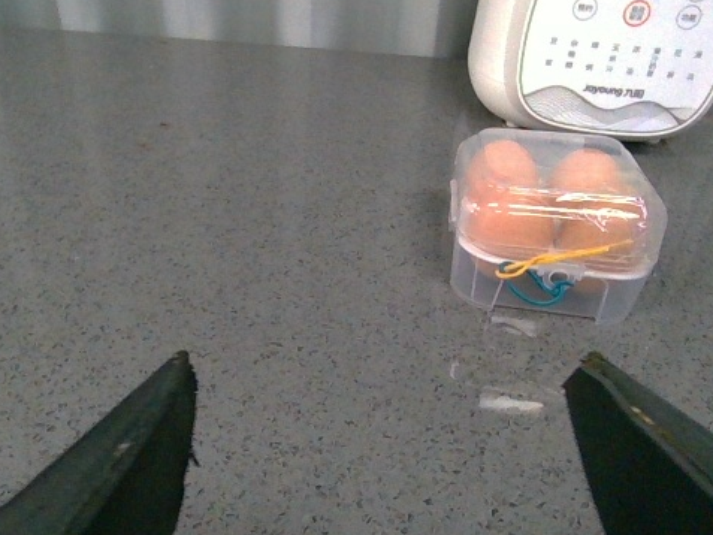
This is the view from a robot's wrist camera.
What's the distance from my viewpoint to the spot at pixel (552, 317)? 12.7 inches
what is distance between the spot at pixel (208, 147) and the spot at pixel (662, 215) 13.1 inches
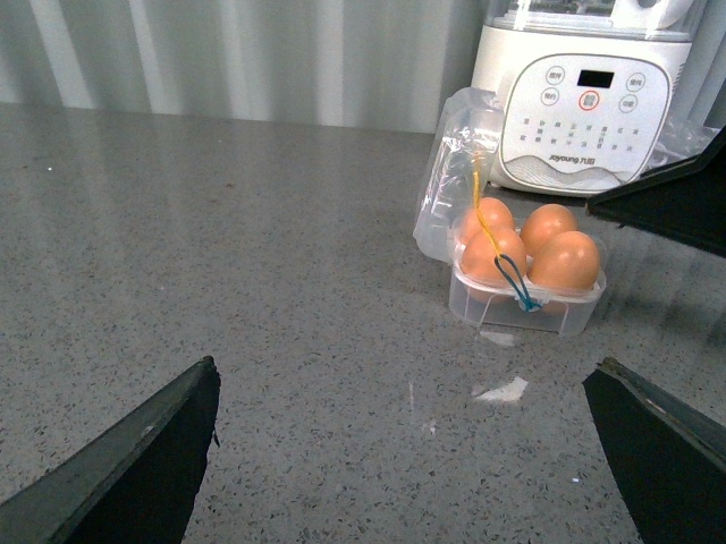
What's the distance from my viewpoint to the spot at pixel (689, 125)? 26.2 inches
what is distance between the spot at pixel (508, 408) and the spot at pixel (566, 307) 3.4 inches
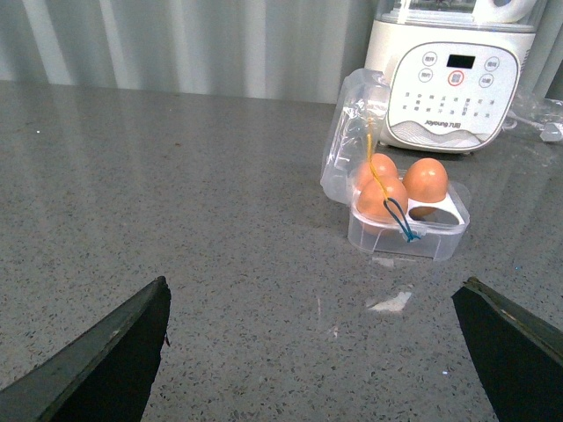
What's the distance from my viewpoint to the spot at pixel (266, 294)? 10.5 inches
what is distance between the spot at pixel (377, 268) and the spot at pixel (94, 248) 9.6 inches
